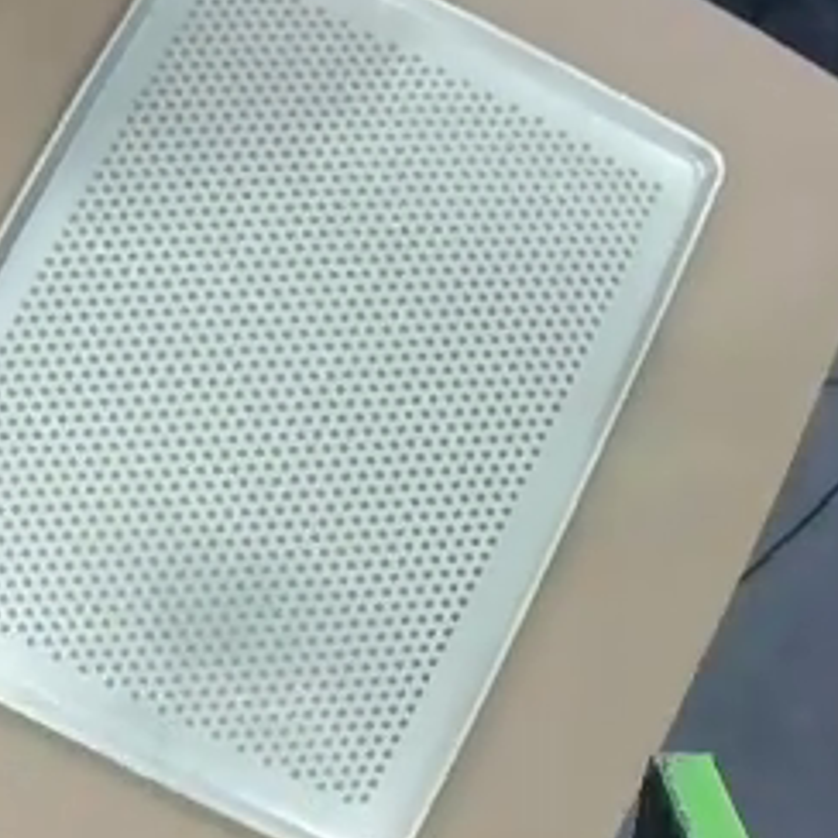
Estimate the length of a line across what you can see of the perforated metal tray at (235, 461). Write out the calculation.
Actual size ~ 40.9 cm
Edges: (94, 750), (461, 16)
Size in pixels = sqrt((461 - 94)**2 + (750 - 16)**2) = 821 px
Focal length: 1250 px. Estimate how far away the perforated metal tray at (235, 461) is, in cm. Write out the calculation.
Distance from the camera = focal length * actual size / size in pixels = 1250 * 40.9 / 821 = 62.3 cm
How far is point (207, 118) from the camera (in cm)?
60.6
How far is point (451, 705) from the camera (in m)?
0.580
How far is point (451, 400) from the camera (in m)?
0.598
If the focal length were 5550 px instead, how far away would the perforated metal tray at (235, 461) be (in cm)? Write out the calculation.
Distance from the camera = focal length * actual size / size in pixels = 5550 * 40.9 / 821 = 276.5 cm
